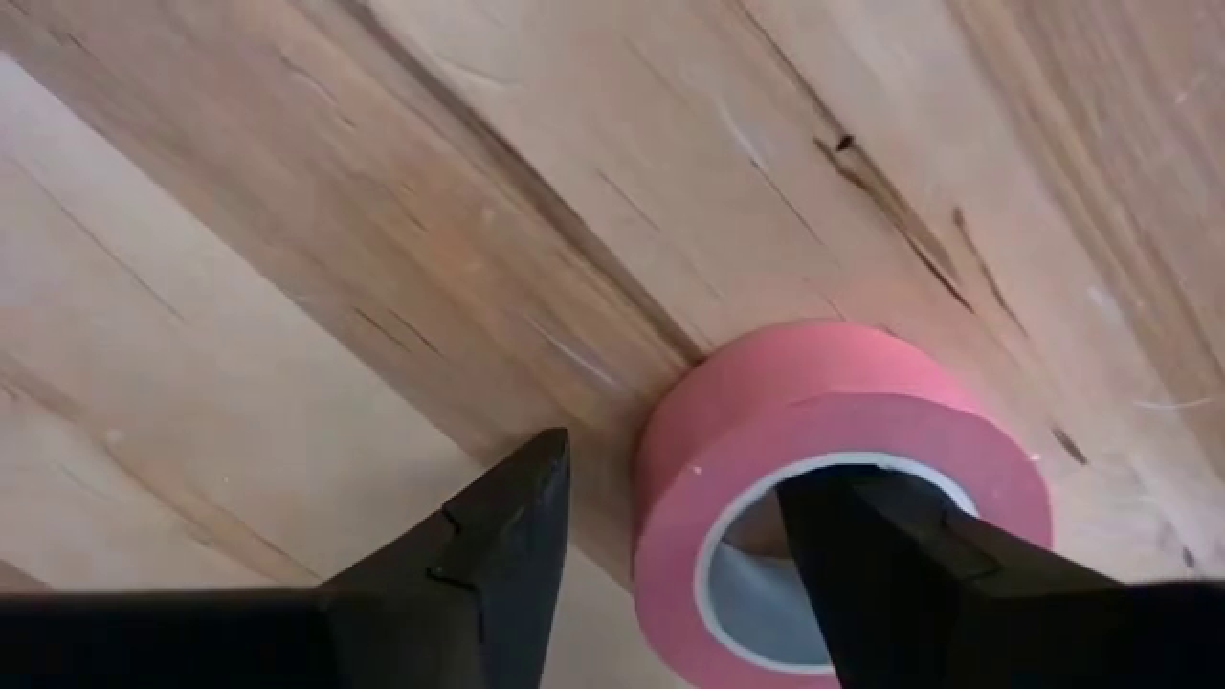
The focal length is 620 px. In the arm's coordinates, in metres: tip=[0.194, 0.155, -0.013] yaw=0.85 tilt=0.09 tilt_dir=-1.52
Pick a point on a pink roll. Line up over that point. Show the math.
Pink roll: pixel (824, 431)
Where the gripper would land: (686, 448)
Gap right in the image ≈ 0.017 m
Gap up in the image ≈ 0.018 m
Image right, in the arm's axes = (cos(yaw), sin(yaw)) = (cos(0.85), sin(0.85)) = (0.660, 0.751)
Image up, in the arm's axes = (-sin(yaw), cos(yaw)) = (-0.751, 0.660)
Move = gap right × image right + gap up × image up = 0.017 × (0.660, 0.751) + 0.018 × (-0.751, 0.660) = (-0.002, 0.025) m
Goal = tip + move = (0.194, 0.155) + (-0.002, 0.025) = (0.192, 0.180) m
Distance to move = √((-0.002)² + 0.025²) = 0.025 m
Lined up to begin with (within 0.02 m)? 0.025 ≥ 0.02, so no
